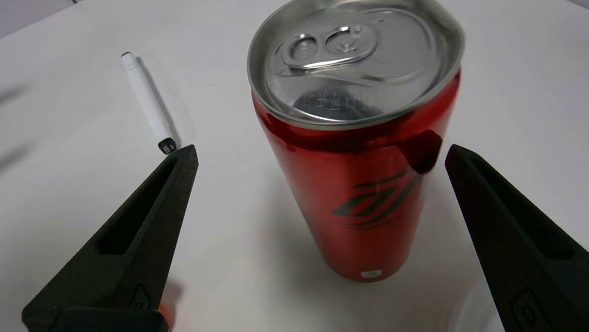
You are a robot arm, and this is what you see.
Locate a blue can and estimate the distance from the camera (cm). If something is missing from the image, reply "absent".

absent

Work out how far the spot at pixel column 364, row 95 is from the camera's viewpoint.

About 7.8 centimeters

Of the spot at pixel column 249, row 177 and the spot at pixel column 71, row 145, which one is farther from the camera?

The spot at pixel column 71, row 145

